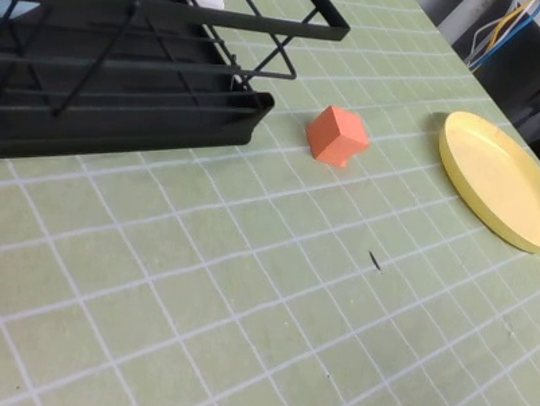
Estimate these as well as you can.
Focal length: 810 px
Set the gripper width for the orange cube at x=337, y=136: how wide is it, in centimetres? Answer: ~5.5 centimetres.
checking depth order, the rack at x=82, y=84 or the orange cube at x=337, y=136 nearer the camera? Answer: The rack.
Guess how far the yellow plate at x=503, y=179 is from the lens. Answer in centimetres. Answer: ~94.9 centimetres.
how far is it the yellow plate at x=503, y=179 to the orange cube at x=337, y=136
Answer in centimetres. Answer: ~31.9 centimetres.
